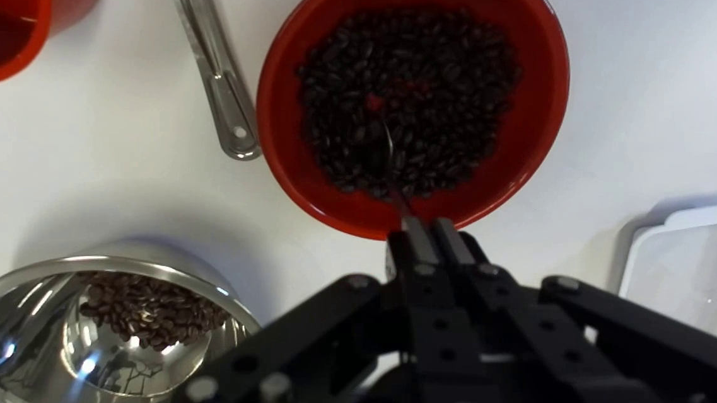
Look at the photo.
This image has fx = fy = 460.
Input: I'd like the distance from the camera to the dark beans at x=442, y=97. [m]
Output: 0.275
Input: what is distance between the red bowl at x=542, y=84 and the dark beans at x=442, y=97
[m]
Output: 0.055
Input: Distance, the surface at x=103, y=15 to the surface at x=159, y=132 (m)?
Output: 0.073
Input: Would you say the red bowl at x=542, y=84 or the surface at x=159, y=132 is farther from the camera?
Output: surface at x=159, y=132
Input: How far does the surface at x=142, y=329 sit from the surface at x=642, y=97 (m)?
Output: 0.403
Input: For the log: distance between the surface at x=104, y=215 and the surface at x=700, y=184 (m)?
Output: 0.430
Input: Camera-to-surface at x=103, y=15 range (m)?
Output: 0.251
